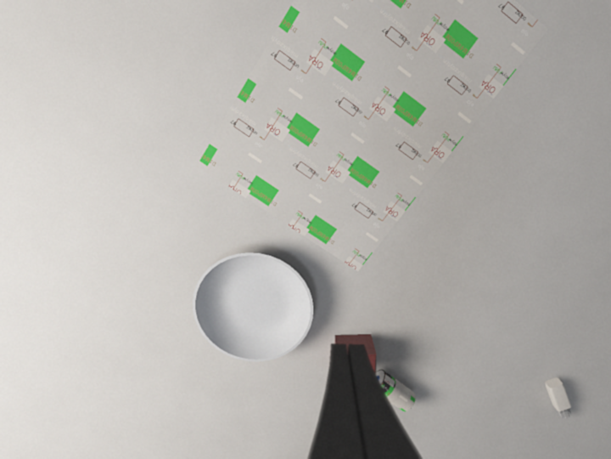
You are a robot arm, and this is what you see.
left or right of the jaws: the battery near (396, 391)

That's right.

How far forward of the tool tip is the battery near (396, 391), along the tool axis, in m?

About 0.259 meters.

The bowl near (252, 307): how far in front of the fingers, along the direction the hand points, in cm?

28.0 centimeters in the pointing direction.

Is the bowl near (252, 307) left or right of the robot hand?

Looks like left.

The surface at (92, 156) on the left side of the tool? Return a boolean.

true

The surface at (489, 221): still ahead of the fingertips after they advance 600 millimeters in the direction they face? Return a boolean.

false

